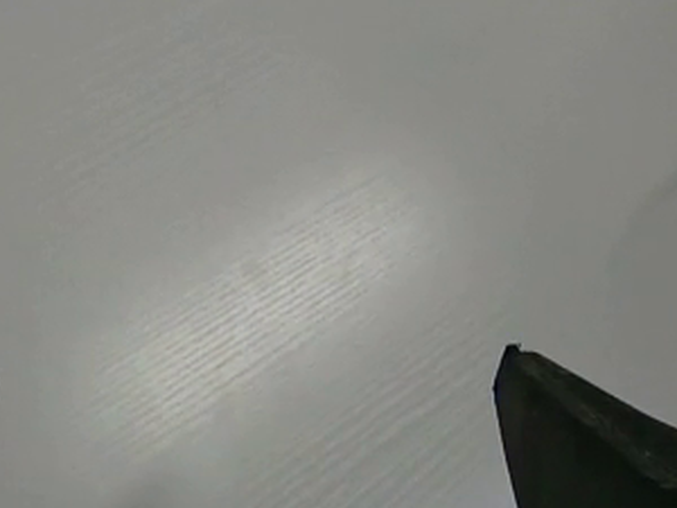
1. Which is at less depth: the spot at pixel x=172, y=337 or the spot at pixel x=560, y=323?
A) the spot at pixel x=560, y=323
B) the spot at pixel x=172, y=337
B
2. Which is at less depth: the spot at pixel x=581, y=165 or the spot at pixel x=186, y=95?
A) the spot at pixel x=186, y=95
B) the spot at pixel x=581, y=165
A
3. Which is at less depth: the spot at pixel x=271, y=335 or the spot at pixel x=538, y=165?
A) the spot at pixel x=538, y=165
B) the spot at pixel x=271, y=335
B
4. quick q: the spot at pixel x=601, y=382 under 80 centimetres from the cam?
A) Yes
B) No
A
